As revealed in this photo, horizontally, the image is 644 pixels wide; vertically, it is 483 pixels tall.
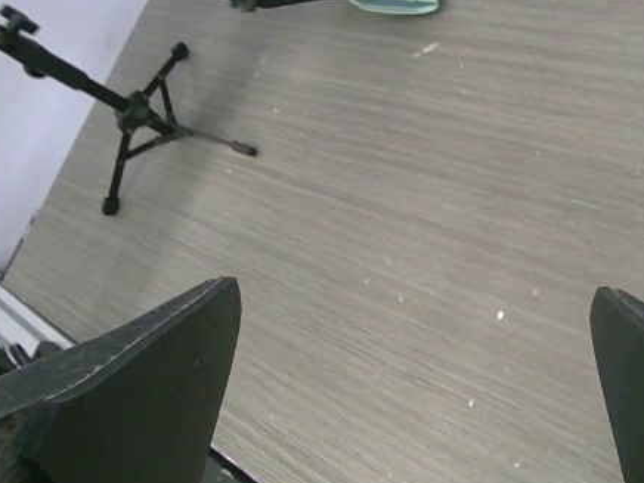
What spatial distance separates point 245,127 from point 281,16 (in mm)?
123

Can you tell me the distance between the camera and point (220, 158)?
0.642 meters

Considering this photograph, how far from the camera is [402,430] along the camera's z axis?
0.446m

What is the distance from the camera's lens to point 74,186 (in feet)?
2.543

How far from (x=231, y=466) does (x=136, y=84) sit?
17.76 inches

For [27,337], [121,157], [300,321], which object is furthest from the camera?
[27,337]

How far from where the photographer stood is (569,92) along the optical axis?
0.442 metres

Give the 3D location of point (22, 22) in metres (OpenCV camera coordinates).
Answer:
(-0.232, -0.173, 0.538)

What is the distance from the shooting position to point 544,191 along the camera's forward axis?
433 mm

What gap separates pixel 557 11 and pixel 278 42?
0.286 metres

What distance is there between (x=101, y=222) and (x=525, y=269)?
18.84 inches

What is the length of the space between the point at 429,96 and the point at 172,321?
43.4 centimetres

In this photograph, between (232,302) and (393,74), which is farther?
(393,74)

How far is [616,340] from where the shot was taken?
121mm

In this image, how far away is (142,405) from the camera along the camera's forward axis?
0.107 m

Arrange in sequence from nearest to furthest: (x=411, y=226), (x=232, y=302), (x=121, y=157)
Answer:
(x=232, y=302) < (x=411, y=226) < (x=121, y=157)

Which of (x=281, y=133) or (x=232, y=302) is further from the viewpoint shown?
(x=281, y=133)

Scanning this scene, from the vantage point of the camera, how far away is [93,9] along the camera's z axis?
82.9 centimetres

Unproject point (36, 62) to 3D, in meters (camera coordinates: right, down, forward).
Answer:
(-0.232, -0.148, 0.562)

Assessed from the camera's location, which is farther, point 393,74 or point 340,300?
point 393,74

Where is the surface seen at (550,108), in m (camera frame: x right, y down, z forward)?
(0.168, -0.098, 0.448)

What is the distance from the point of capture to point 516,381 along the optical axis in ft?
1.337

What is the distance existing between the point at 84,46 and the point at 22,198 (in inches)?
8.15
